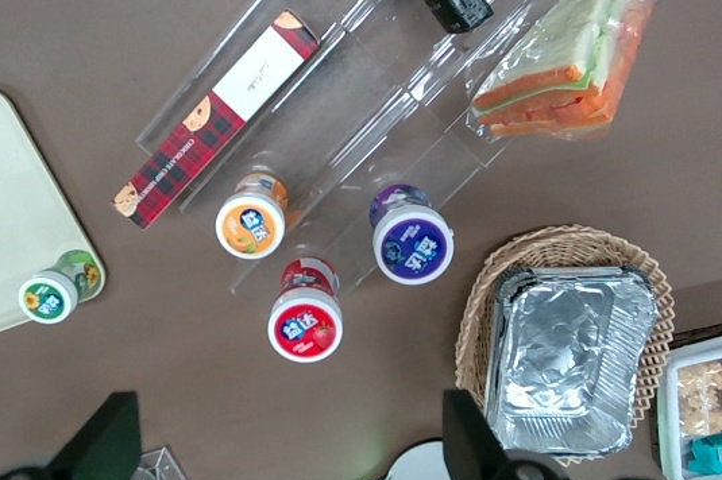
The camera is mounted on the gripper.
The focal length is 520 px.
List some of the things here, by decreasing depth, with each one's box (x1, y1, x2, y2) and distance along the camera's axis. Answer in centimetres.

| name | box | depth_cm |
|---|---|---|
| aluminum foil container | [486, 267, 657, 456] | 58.5 |
| wicker basket | [456, 225, 675, 429] | 58.4 |
| chocolate bar | [113, 11, 318, 229] | 42.7 |

